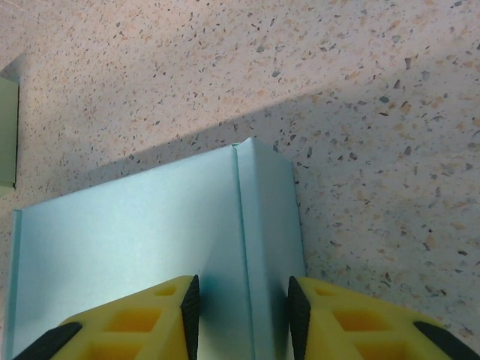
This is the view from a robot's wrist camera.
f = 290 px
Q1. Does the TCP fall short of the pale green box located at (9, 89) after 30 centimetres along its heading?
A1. No

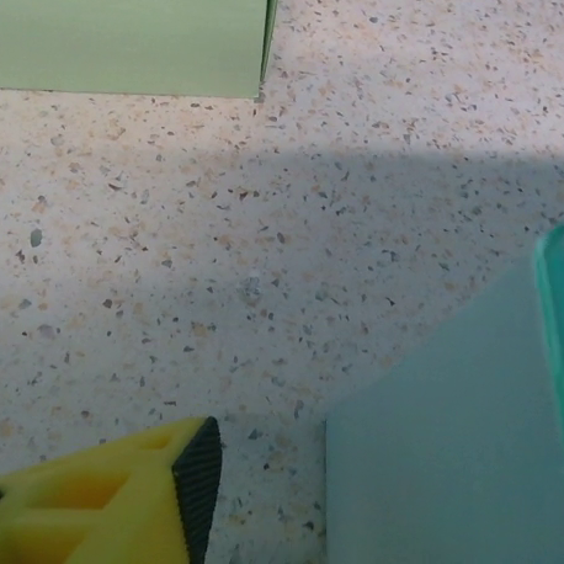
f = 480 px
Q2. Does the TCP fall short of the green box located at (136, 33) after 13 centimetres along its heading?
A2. No

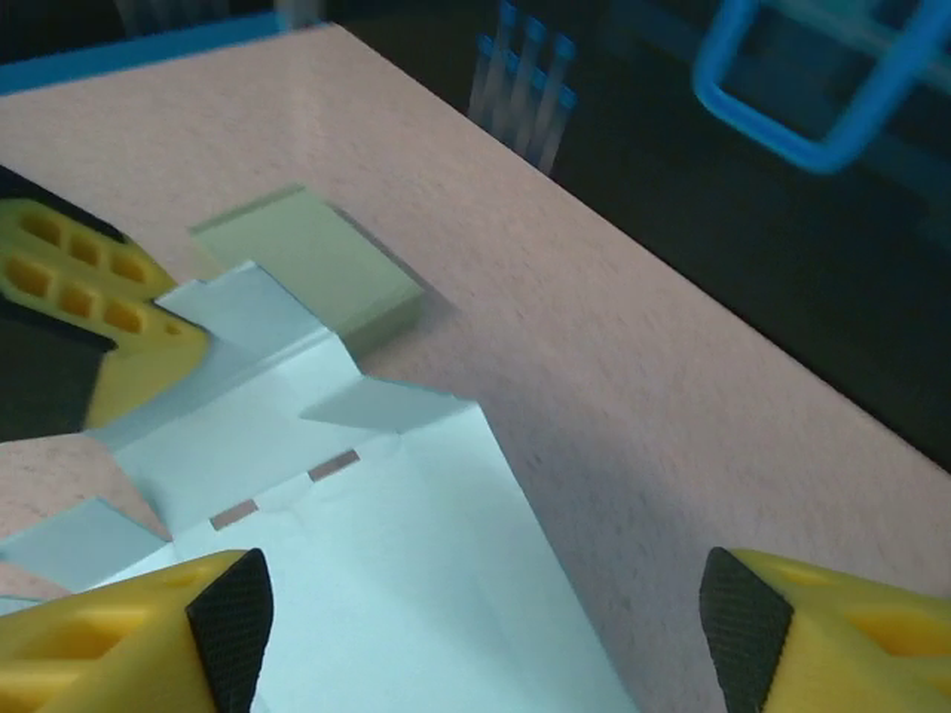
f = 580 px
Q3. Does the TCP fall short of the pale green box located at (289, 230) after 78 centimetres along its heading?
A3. No

